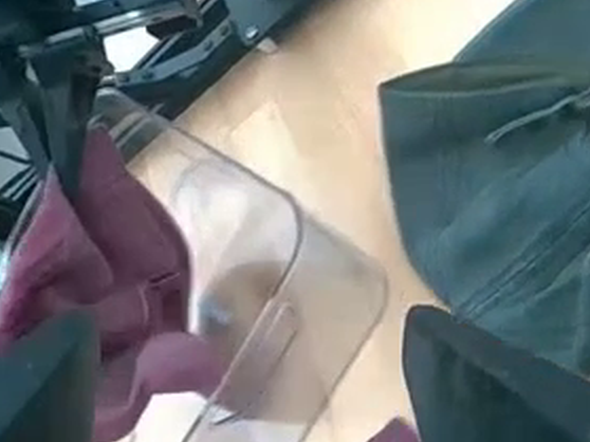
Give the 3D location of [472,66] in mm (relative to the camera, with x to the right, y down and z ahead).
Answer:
(100, -89, 415)

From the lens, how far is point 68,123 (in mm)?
347

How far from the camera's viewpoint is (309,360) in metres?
0.404

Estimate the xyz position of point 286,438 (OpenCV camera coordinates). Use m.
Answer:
(-0.007, 0.137, 0.433)

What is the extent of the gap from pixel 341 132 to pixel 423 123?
0.286 feet

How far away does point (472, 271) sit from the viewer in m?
0.386

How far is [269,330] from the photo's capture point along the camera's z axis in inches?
13.86

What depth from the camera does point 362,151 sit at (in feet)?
1.566

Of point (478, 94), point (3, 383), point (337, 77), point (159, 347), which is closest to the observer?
point (3, 383)

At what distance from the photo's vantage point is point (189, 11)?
1.165 feet

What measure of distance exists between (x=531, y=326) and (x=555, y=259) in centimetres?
3.6

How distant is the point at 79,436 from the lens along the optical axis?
0.274 feet

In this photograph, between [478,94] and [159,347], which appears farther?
[478,94]

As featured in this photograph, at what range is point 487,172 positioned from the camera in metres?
0.396

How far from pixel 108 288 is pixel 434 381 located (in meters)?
0.275

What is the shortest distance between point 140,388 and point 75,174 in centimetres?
11.6

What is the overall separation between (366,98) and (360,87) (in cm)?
1.1

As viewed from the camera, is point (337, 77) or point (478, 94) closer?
point (478, 94)

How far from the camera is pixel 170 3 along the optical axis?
1.140ft

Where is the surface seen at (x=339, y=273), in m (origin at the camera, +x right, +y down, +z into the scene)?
(0.023, 0.030, 0.391)

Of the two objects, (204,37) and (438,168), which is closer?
(438,168)

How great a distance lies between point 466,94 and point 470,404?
0.343 m

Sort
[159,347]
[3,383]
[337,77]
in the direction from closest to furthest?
[3,383] → [159,347] → [337,77]
